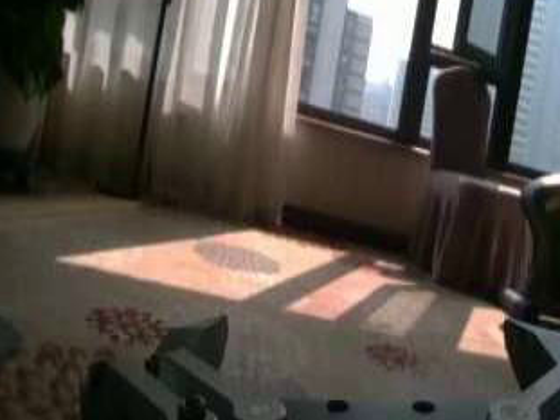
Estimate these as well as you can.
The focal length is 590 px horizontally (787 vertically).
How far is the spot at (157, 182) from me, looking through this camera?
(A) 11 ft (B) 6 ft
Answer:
A
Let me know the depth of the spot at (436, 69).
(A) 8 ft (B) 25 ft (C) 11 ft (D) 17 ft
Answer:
C
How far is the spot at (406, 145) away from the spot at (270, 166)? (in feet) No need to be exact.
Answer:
3 ft
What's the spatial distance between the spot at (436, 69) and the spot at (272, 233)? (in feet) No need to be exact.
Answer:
4 ft
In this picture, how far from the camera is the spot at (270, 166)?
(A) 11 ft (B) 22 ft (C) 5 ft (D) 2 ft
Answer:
A
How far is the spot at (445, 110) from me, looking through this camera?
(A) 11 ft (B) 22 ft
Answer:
A
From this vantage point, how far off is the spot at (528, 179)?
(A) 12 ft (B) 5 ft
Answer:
A
